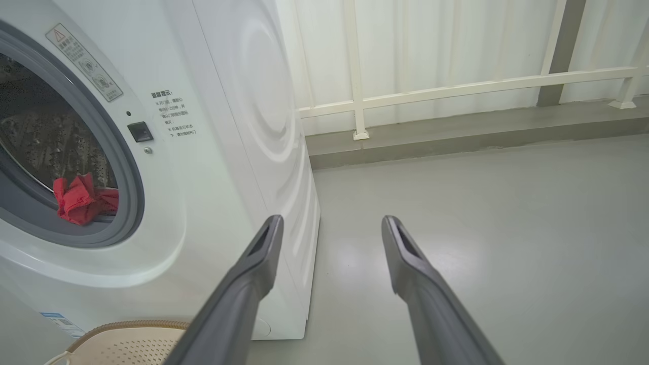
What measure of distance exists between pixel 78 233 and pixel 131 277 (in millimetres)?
107

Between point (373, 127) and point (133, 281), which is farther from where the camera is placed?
point (373, 127)

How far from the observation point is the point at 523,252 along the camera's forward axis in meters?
0.591

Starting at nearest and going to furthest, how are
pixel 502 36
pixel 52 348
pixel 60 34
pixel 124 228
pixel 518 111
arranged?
pixel 60 34
pixel 124 228
pixel 52 348
pixel 502 36
pixel 518 111

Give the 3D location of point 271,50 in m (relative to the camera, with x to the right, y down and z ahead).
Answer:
(-0.092, -0.281, 0.458)

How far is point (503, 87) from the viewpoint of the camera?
103.3 cm

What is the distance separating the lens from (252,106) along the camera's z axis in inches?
13.89

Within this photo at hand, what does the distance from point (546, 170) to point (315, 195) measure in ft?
2.673

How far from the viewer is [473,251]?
0.624 metres

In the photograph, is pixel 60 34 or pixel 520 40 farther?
pixel 520 40

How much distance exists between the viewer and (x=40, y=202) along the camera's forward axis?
420 mm

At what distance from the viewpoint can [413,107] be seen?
121.1 centimetres

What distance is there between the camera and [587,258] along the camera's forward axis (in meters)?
0.538

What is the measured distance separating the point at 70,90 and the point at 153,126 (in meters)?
0.089

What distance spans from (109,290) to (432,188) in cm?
91.2

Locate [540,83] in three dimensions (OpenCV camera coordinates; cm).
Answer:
(93.4, -50.8, 101.1)

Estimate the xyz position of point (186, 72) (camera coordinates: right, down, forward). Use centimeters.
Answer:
(-12.1, -11.8, 22.4)

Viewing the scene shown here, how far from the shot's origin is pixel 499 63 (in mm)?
997

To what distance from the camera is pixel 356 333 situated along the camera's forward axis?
511mm

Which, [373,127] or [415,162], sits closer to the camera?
[415,162]

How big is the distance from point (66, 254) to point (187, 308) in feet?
0.735

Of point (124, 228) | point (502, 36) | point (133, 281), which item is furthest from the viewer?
point (502, 36)

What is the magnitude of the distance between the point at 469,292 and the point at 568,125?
923 millimetres
